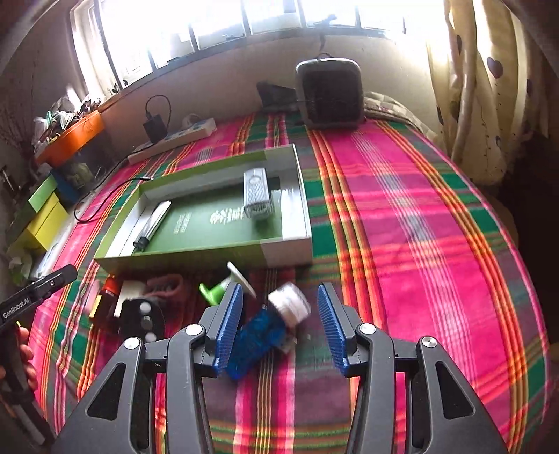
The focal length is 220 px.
**Give me the depth of the point at (350, 151).
A) 59.7 centimeters B) 28.9 centimeters C) 123.2 centimeters D) 14.0 centimeters**
B)

**Report the depth value at the point at (153, 305).
A) 8.1 centimeters B) 15.2 centimeters**
B)

**i need the depth for the point at (233, 83)
A) 25.2 centimeters B) 44.2 centimeters C) 77.5 centimeters**
B)

**Which is the closer of the two, the point at (385, 309) or the point at (192, 74)?
A) the point at (385, 309) B) the point at (192, 74)**
A)

**Camera distance of the point at (371, 106)?
A) 11.8 centimeters B) 37.0 centimeters C) 20.8 centimeters D) 65.6 centimeters**
B)

